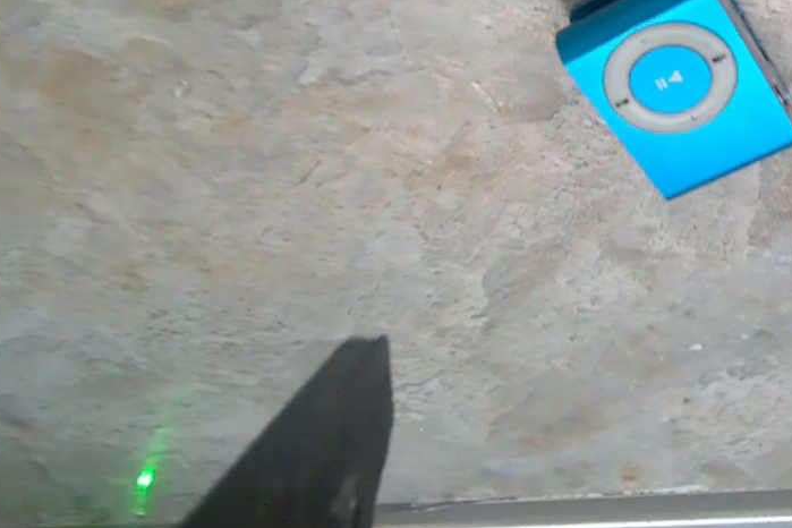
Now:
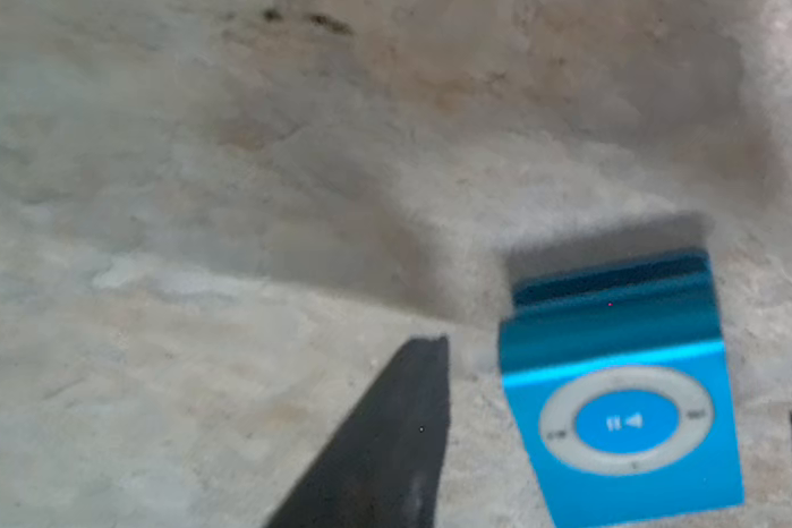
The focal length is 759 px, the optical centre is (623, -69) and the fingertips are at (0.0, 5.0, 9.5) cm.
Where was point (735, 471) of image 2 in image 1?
[778, 112]
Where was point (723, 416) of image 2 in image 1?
[743, 57]
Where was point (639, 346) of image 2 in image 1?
[656, 12]
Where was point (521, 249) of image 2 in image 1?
out of view
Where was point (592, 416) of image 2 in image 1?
[641, 80]
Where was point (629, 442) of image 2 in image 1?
[680, 99]
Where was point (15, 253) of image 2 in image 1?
[248, 69]
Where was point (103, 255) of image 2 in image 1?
[299, 57]
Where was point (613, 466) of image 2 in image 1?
[676, 123]
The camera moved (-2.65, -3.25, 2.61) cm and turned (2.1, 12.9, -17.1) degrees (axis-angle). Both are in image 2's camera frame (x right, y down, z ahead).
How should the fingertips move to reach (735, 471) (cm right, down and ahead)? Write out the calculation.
In image 1: (778, 112)
Lens distortion: small
With the camera's turn undone = (778, 112) rotated by (-2.1, -12.9, 17.1) degrees = (544, 151)
Shift in y = 151 − 471 = -320 px
Pixels from centre = 151 − (-69) = 220 px
Depth = (focal length × move down − pixels from centre × move ahead) ÷ shift = (759 × (-3.25) − 220 × 2.61) ÷ (-320) = (-2466.75 − 574.2) ÷ (-320) = -3040.95 ÷ (-320) = 9.5 cm
Right of the camera ≈ 1.4 cm
Down from the camera ≈ 6.3 cm
Offset = (right, down, depth) − fingertips = (1.4, 6.3, 9.5) − (0.0, 5.0, 9.5) = (1.4, 1.3, 0.0) cm
Between the fingers? maybe
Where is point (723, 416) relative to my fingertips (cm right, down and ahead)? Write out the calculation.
In image 1: (743, 57)
Lens distortion: small
With the camera's turn undone = (743, 57) rotated by (-2.1, -12.9, 17.1) degrees = (527, 89)
Shift in y = 89 − 416 = -327 px
Pixels from centre = 89 − (-69) = 158 px
Depth = (focal length × move down − pixels from centre × move ahead) ÷ shift = (759 × (-3.25) − 158 × 2.61) ÷ (-327) = (-2466.75 − 412.38) ÷ (-327) = -2879.13 ÷ (-327) = 8.8 cm
Right of the camera ≈ 1.2 cm
Down from the camera ≈ 5.3 cm
Offset = (right, down, depth) − fingertips = (1.2, 5.3, 8.8) − (0.0, 5.0, 9.5) = (1.2, 0.3, -0.7) cm
Between the fingers? yes
